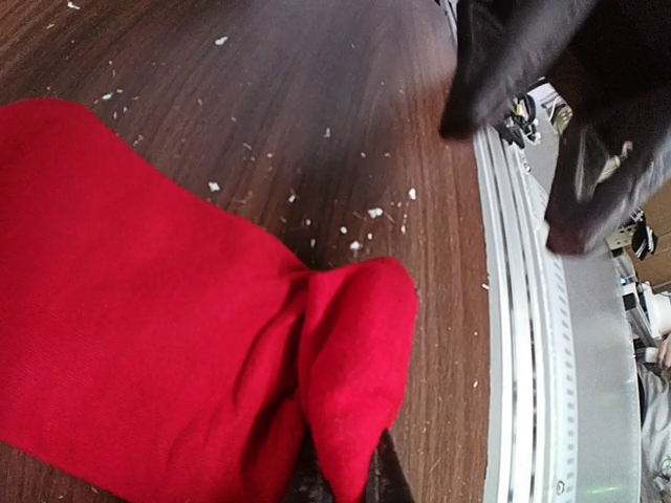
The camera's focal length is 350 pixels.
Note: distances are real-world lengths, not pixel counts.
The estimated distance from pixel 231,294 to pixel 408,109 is 16.7 cm.
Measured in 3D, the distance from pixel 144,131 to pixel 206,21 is 7.2 cm.
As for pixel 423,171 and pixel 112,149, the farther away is pixel 423,171.
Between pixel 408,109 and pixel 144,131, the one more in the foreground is pixel 144,131.
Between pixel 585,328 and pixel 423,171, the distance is 25.2 cm.
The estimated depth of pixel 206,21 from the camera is 12.4 cm.
